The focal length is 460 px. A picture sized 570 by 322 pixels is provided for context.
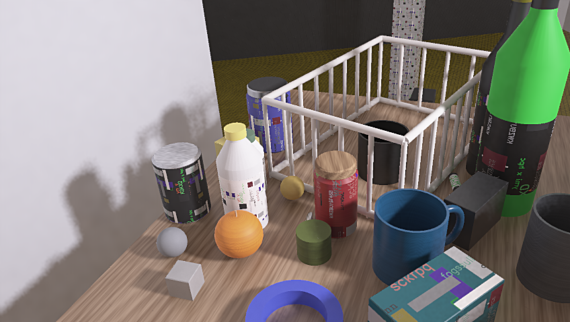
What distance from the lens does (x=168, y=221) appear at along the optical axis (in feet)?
2.387

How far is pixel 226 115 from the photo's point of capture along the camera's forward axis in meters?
2.920

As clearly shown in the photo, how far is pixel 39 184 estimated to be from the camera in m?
0.772

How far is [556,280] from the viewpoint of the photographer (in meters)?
0.530

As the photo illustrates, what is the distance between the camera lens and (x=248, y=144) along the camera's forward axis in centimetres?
63.7

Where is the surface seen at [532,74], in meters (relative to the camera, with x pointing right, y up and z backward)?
(0.307, 0.108, -0.569)

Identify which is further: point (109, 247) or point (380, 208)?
point (109, 247)

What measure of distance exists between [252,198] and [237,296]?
0.140m

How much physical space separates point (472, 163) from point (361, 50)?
1.031 ft

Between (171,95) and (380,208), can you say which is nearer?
(380,208)

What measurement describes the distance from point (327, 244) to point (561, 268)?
0.896ft

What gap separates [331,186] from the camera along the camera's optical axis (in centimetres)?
61.3

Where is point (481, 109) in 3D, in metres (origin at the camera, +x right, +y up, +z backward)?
(0.308, 0.081, -0.719)

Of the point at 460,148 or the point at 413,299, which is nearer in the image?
the point at 413,299

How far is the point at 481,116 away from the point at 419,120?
0.244 meters

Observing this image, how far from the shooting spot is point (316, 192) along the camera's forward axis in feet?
2.091

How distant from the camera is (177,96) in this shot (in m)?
1.100
